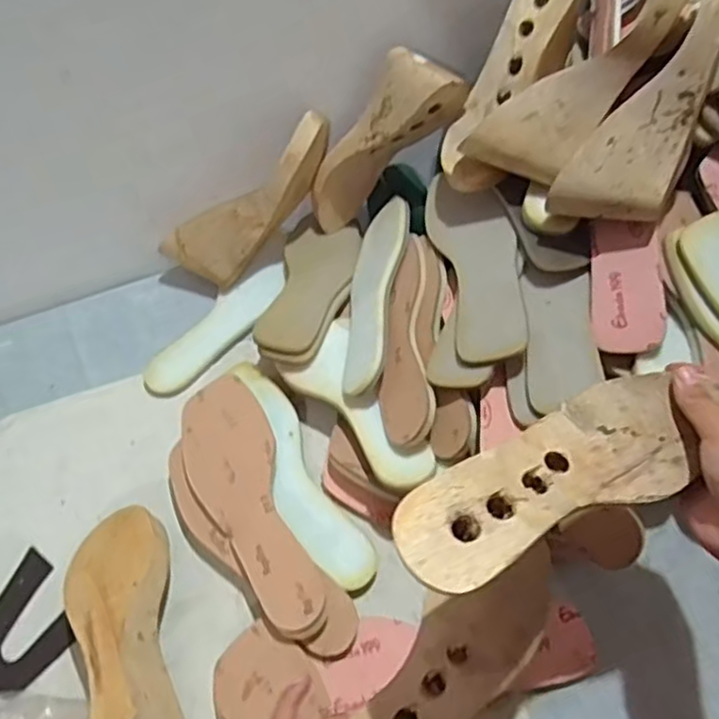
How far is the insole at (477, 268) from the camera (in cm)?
62.4
